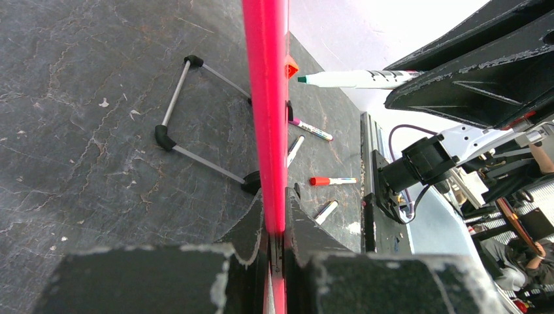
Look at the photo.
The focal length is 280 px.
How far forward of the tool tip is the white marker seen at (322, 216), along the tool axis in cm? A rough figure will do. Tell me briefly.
10cm more.
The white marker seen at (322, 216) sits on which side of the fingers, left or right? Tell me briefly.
That's right.
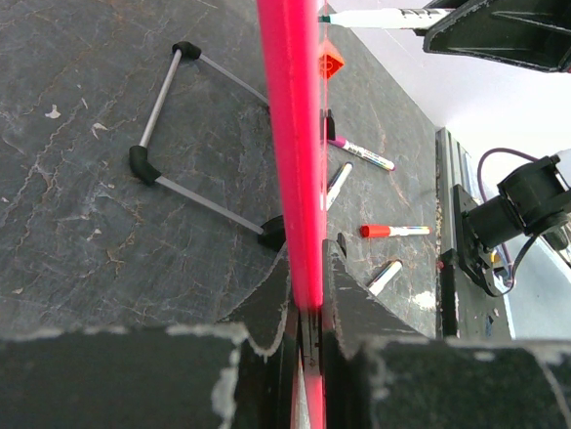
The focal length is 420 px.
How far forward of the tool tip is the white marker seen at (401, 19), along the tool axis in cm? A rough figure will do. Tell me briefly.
13cm more.
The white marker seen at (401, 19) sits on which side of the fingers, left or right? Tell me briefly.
That's right.
